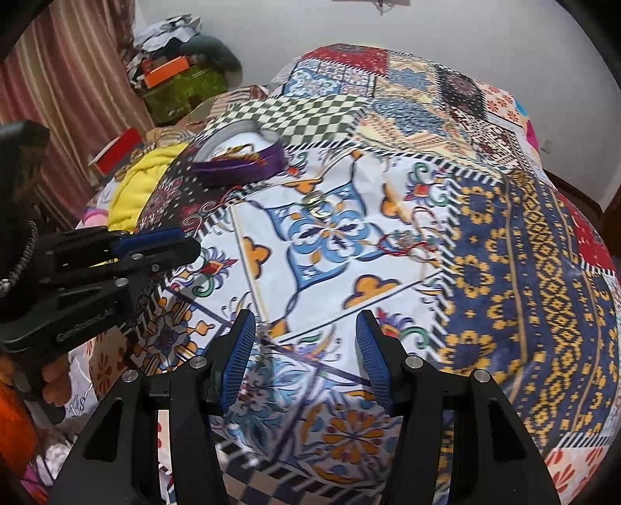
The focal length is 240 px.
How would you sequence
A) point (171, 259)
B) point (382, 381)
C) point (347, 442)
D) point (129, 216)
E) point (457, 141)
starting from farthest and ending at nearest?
point (129, 216)
point (457, 141)
point (171, 259)
point (347, 442)
point (382, 381)

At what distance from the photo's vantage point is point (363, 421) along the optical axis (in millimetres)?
109

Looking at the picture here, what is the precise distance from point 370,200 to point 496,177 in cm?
14.5

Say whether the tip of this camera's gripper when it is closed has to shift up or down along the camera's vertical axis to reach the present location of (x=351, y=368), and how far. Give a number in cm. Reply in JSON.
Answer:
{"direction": "down", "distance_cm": 3.0}

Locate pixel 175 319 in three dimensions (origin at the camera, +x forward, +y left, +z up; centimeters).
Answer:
(15.2, 9.2, -4.5)

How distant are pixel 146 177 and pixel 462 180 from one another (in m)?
0.515

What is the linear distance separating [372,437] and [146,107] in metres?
1.945

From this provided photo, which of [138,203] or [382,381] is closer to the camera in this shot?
[382,381]

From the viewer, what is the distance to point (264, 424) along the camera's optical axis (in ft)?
0.364

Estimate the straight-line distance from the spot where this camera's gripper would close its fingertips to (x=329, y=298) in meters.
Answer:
0.034

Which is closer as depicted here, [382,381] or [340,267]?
[382,381]

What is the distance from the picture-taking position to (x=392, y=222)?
0.196 meters

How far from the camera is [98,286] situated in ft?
0.264

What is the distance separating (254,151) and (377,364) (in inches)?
8.33

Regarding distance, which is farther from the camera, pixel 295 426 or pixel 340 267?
pixel 340 267

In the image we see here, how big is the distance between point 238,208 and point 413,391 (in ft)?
0.636

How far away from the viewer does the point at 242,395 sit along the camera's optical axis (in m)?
0.123

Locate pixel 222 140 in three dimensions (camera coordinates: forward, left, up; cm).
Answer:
(26.6, 10.0, 14.6)

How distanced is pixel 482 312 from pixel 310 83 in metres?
0.558

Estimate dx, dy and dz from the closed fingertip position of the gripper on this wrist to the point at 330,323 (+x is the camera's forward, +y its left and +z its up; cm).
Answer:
(1.8, -1.6, -0.6)

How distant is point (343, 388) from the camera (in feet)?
0.404

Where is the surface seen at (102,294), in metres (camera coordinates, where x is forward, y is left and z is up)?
(0.075, 0.086, -0.016)

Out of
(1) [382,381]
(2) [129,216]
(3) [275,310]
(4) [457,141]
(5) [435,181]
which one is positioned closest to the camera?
(1) [382,381]

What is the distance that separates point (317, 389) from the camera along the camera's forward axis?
12.4 centimetres

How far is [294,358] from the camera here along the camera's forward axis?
13.6 cm

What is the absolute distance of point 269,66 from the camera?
119.9 cm

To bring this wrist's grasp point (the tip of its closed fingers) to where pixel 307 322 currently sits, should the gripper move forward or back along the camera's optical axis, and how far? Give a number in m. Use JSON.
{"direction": "forward", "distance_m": 0.020}
